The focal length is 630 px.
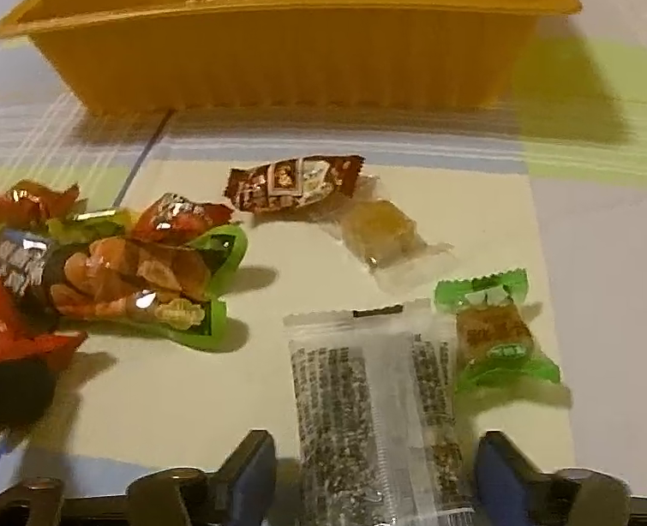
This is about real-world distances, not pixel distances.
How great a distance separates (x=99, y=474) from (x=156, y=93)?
0.652 feet

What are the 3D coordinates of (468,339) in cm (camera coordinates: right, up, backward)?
(4.1, -2.2, -17.8)

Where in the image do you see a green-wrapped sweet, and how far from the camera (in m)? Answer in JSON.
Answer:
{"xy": [497, 334], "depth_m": 0.178}

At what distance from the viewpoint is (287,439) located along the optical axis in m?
0.17

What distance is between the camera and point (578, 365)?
184 millimetres

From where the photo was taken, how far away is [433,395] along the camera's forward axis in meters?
0.14

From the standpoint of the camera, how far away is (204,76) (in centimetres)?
29.2

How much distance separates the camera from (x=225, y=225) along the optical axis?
0.22 metres

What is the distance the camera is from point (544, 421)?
0.17m

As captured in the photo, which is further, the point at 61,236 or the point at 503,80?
the point at 503,80

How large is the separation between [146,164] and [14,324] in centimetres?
11.6

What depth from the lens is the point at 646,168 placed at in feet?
0.84

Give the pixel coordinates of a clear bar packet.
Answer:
(377, 454)

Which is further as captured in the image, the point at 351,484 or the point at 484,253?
the point at 484,253

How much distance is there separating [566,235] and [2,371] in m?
0.20

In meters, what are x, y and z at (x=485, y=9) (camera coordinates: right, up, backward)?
(0.062, 0.100, -0.233)

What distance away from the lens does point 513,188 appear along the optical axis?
25.0 centimetres

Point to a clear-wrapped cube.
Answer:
(386, 231)

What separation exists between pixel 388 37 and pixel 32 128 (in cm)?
19.6

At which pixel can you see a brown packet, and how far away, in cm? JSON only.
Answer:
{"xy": [291, 184], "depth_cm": 23.7}

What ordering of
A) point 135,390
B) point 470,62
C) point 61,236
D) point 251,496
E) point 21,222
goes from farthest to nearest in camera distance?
point 470,62 > point 21,222 > point 61,236 > point 135,390 > point 251,496
